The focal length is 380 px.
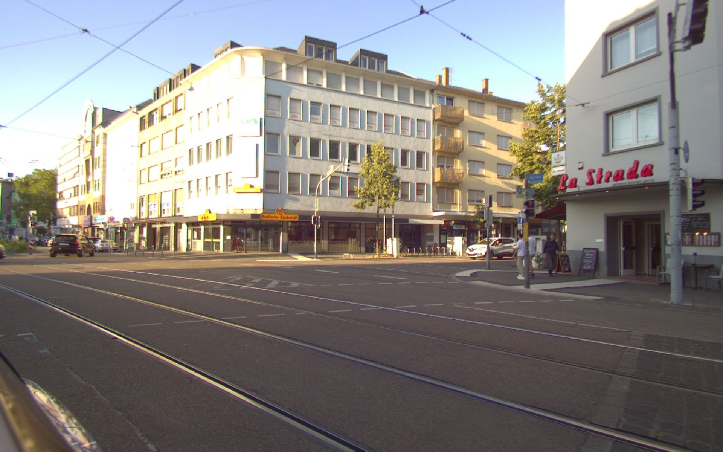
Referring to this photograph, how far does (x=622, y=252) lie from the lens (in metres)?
14.7

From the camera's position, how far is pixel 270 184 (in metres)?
30.9

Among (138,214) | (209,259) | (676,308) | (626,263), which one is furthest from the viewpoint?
(138,214)

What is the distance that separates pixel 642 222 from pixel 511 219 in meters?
24.7

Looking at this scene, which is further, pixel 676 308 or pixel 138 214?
pixel 138 214

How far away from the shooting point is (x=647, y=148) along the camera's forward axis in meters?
13.3

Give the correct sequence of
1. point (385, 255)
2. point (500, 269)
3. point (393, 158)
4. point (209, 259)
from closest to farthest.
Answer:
1. point (500, 269)
2. point (209, 259)
3. point (385, 255)
4. point (393, 158)

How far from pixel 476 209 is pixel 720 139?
91.9ft

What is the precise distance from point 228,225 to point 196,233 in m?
5.83

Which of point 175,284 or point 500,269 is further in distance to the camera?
point 500,269

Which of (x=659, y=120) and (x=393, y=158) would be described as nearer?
(x=659, y=120)

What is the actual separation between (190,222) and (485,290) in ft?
89.7

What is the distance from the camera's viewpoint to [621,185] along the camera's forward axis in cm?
1244

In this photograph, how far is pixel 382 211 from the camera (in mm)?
34846

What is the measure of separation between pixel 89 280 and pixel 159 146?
33.3 meters

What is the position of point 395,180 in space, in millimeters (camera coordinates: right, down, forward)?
(3176, -3422, 29826)

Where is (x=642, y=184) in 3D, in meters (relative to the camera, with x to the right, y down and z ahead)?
(9.05, -1.24, 11.87)

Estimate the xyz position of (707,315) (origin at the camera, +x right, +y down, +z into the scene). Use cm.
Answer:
(764, 192, 817)

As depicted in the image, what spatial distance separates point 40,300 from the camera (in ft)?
28.7

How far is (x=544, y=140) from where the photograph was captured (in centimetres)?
2146

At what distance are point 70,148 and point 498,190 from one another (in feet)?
247

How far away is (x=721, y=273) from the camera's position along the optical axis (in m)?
11.4

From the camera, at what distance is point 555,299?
10.1m
